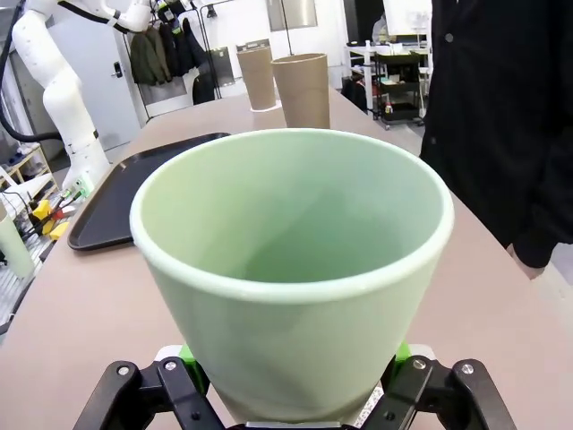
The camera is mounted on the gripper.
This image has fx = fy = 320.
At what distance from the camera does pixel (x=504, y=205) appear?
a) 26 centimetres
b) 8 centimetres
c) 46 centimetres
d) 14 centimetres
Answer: c)
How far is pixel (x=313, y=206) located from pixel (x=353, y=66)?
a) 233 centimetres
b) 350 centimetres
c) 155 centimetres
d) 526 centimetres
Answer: b)
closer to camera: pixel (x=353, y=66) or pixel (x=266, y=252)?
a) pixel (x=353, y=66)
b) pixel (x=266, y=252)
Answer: b)
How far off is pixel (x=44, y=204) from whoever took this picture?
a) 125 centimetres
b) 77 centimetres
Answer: b)
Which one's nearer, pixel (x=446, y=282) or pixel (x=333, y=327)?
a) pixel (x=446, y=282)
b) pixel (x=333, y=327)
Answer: b)
